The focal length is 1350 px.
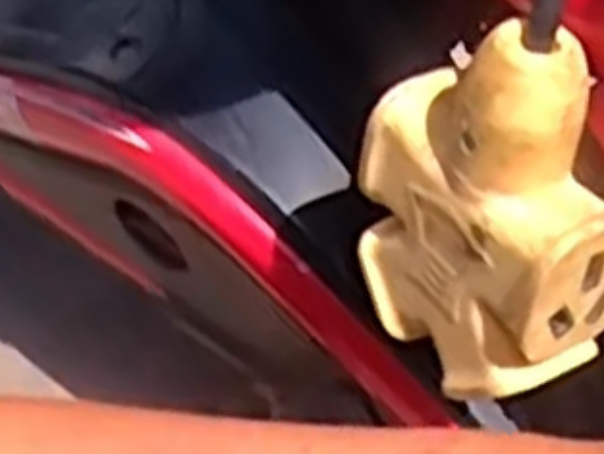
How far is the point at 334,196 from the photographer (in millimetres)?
498

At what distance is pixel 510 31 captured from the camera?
14.06 inches

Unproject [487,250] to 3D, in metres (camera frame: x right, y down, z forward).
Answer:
(0.051, 0.006, 0.372)

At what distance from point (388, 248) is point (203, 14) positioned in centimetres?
17.5

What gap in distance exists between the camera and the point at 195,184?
51.5cm

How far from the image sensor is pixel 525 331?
1.203 ft

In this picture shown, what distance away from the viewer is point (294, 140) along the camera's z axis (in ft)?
1.647

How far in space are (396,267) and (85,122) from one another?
17.8cm

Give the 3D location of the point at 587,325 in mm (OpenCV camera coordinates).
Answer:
(81, 28, 381)

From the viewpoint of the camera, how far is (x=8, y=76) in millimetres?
592

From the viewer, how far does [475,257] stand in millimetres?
377

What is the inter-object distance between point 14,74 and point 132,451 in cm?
33.2

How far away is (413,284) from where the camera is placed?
41.1 cm

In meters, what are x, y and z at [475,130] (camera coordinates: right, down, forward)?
(0.046, -0.026, 0.359)

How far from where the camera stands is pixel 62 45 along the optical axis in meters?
0.579

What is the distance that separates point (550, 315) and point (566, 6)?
8.3cm

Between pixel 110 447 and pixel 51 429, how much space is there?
0.014 meters

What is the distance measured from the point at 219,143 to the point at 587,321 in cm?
17.6
